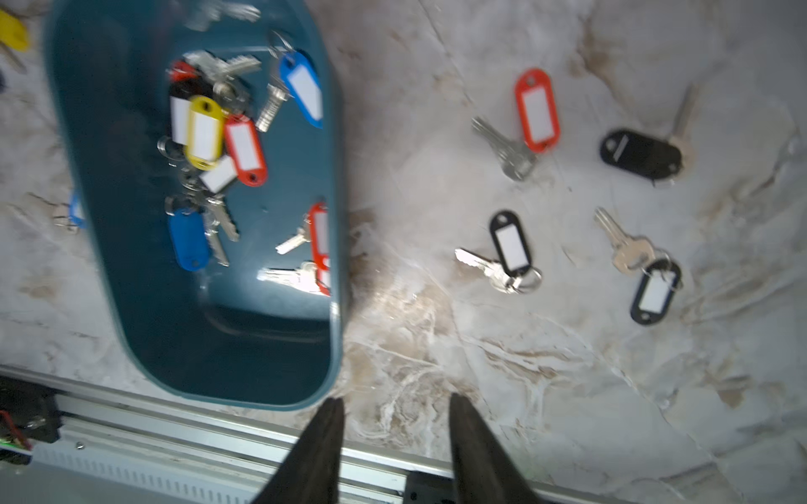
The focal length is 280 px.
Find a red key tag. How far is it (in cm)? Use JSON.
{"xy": [534, 86], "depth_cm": 18.3}
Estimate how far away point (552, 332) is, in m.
0.229
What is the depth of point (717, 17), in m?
0.165
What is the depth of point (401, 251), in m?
0.227
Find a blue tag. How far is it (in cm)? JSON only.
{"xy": [186, 226], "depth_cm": 22.5}
